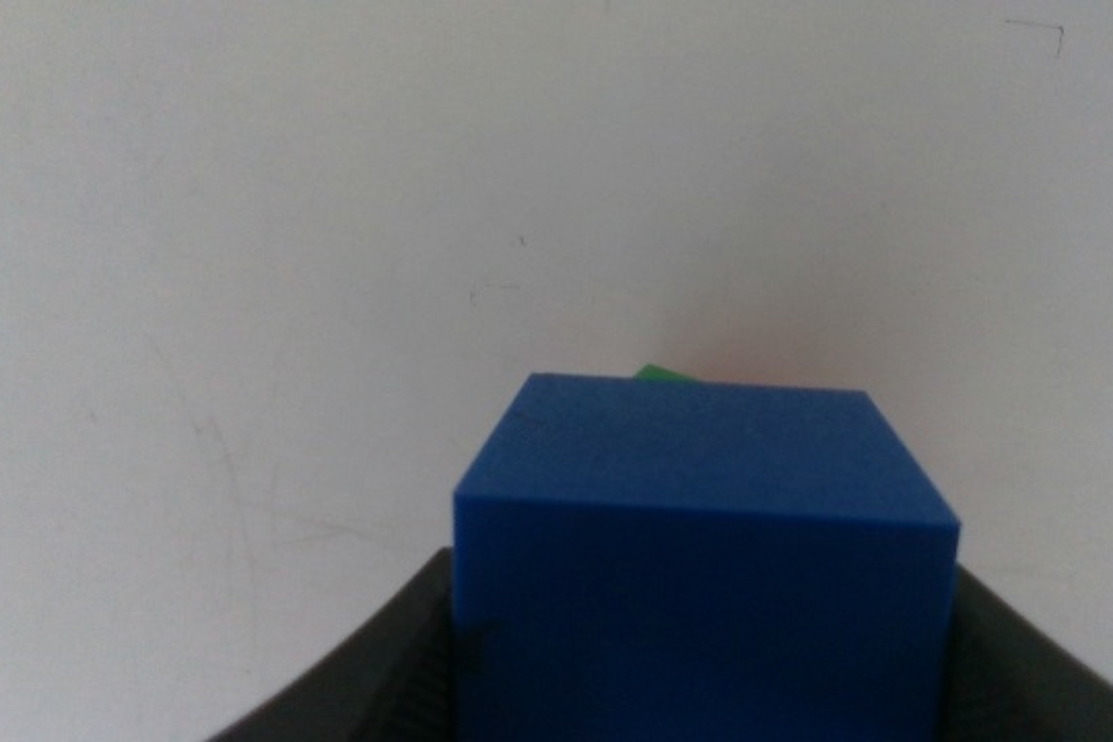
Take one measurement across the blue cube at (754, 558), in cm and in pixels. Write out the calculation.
Physical size ≈ 5.3 cm
Endpoints: (454, 558), (955, 558)
Size in the image = 955 - 454 = 501 px
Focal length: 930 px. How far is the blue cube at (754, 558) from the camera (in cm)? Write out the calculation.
Distance from the camera = focal length · physical size / size in the image = 930 · 5.3 / 501 = 9.8 cm
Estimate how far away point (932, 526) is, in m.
0.098
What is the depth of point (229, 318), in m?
0.244
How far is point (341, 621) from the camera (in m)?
0.244
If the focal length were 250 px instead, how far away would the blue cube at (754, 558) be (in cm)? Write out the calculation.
Distance from the camera = focal length · physical size / size in the image = 250 · 5.3 / 501 = 2.6 cm
